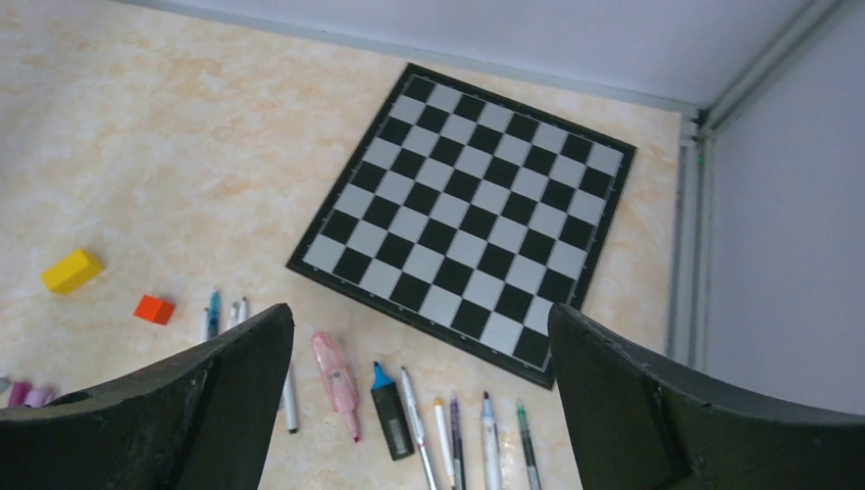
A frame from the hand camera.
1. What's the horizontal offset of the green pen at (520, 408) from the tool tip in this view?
Right: 96 millimeters
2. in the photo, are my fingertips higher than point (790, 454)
Yes
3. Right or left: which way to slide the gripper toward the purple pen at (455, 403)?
Right
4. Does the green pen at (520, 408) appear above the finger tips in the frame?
No
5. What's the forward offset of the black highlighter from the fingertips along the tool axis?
98 millimeters
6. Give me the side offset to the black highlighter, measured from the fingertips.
Left: 44 millimeters
